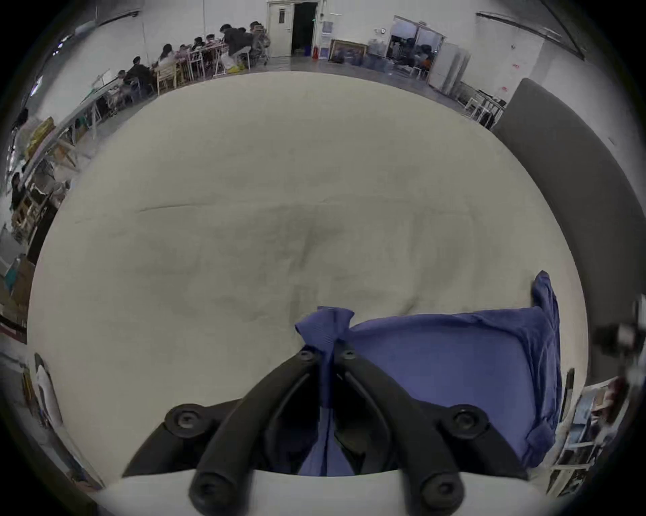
Tell me how far it is between the surface at (x=435, y=117) and the surface at (x=292, y=92). Give it in centimetres. Tell me briefly.
approx 49.8 cm
Where along the depth axis is the surface at (x=292, y=92), counting from the camera in centimetres? Tell me briefly.
Roughly 41.8 cm.
What distance is the surface at (x=303, y=90) from the camera at in centimetres? Tell me briefly.
Estimated at 43.3 cm.
Does the surface at (x=455, y=117) appear deeper in the image than the surface at (x=418, y=108)?
yes
Say which is nearer to the lens: the surface at (x=247, y=98) or the surface at (x=435, y=117). Answer in a sentence.
The surface at (x=247, y=98) sits closer.
